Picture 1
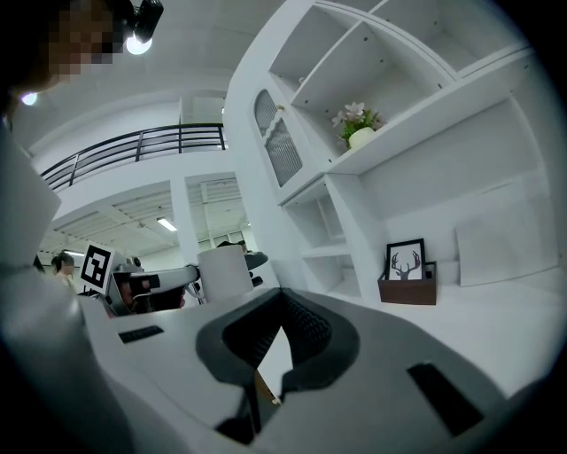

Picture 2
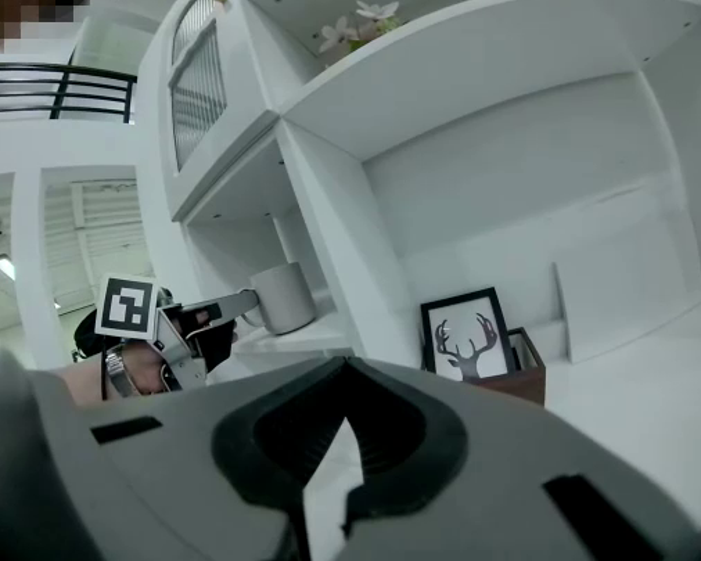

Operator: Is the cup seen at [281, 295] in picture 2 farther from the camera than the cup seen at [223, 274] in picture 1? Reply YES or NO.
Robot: YES
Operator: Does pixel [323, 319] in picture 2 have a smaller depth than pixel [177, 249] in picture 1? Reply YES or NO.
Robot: YES
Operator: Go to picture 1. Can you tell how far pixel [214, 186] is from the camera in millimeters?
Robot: about 2535 mm
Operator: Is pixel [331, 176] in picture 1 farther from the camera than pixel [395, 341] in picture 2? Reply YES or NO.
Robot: YES
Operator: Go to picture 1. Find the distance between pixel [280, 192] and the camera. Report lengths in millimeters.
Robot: about 586 mm
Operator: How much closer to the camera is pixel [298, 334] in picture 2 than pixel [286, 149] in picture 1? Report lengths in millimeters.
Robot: 207 mm
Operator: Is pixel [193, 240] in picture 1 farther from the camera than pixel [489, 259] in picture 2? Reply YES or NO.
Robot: YES
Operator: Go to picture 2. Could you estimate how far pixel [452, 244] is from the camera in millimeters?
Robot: about 369 mm
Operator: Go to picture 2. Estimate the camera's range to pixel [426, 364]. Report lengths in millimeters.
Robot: about 375 mm
